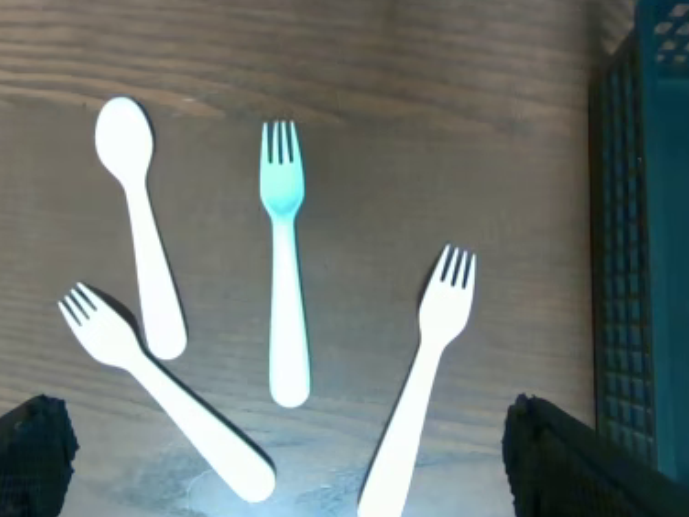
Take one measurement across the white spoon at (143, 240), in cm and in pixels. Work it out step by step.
Actual size ≈ 16.0 cm
Endpoints: (115, 97), (167, 358)
Size in the image = √((167 − 115)² + (358 − 97)²) = 266 px
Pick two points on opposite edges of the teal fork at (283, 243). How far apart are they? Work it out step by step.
Actual size ≈ 16.3 cm
Endpoints: (280, 121), (288, 405)
Size in the image = √((288 − 280)² + (405 − 121)²) = 284 px
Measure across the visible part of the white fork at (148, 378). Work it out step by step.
Actual size ≈ 16.1 cm
Endpoints: (64, 296), (268, 494)
Size in the image = √((268 − 64)² + (494 − 296)²) = 284 px
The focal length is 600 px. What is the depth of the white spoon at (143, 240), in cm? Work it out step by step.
Depth = focal length × actual size ÷ size in the image = 600 × 16.0 ÷ 266 = 36.1 cm
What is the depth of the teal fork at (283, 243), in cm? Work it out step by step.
Depth = focal length × actual size ÷ size in the image = 600 × 16.3 ÷ 284 = 34.4 cm
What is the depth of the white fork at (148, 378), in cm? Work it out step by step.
Depth = focal length × actual size ÷ size in the image = 600 × 16.1 ÷ 284 = 34.0 cm
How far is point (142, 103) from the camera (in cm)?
36.6
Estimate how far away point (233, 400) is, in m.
0.333
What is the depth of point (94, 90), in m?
0.369
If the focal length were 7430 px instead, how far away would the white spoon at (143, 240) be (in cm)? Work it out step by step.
Depth = focal length × actual size ÷ size in the image = 7430 × 16.0 ÷ 266 = 446.9 cm
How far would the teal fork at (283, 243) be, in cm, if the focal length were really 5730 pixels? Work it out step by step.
Depth = focal length × actual size ÷ size in the image = 5730 × 16.3 ÷ 284 = 328.9 cm
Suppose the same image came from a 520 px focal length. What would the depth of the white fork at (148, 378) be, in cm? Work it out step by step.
Depth = focal length × actual size ÷ size in the image = 520 × 16.1 ÷ 284 = 29.5 cm
